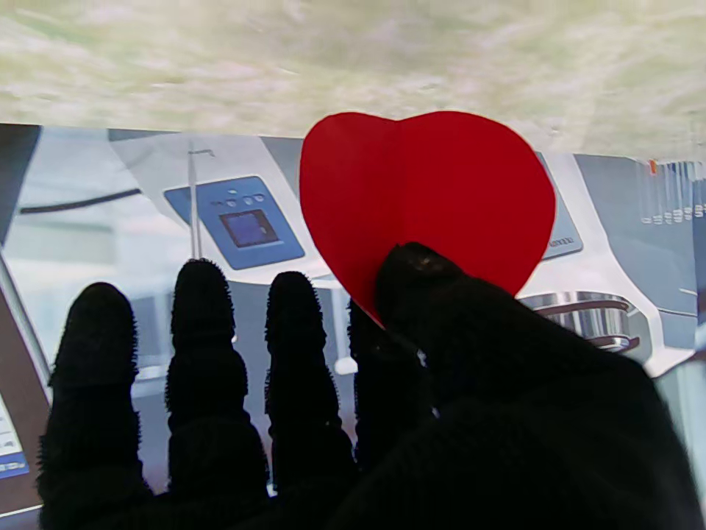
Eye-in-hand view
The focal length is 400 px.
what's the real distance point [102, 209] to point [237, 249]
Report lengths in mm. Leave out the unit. 140
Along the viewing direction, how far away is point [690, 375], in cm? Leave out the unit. 82.0
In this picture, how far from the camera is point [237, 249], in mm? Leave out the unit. 420
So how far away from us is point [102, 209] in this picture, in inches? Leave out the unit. 15.0
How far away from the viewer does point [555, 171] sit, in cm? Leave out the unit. 64.6
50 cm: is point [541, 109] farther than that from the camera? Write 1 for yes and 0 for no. 0
